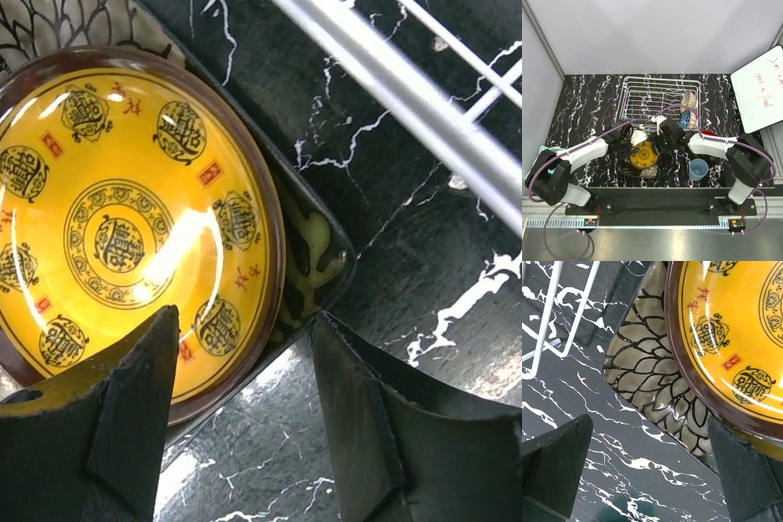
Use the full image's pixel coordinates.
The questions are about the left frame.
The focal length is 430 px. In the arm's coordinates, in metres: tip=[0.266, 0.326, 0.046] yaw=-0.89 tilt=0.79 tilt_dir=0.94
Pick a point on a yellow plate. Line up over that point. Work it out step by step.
Yellow plate: at (112, 228)
Spot straight below the gripper: (251, 312)
Offset right in the image ≈ -0.059 m
Offset up in the image ≈ 0.032 m
Image right, in the arm's axes = (cos(yaw), sin(yaw)) = (cos(-0.89), sin(-0.89)) = (0.629, -0.777)
Image up, in the arm's axes = (-sin(yaw), cos(yaw)) = (0.777, 0.629)
Move = offset right × image right + offset up × image up = -0.059 × (0.629, -0.777) + 0.032 × (0.777, 0.629) = (-0.012, 0.066) m
Target = tip + move = (0.266, 0.326) + (-0.012, 0.066) = (0.254, 0.392) m
Length of the move = √((-0.012)² + 0.066²) = 0.067 m
Lined up before the move (within 0.02 m)? 0.067 ≥ 0.02, so no
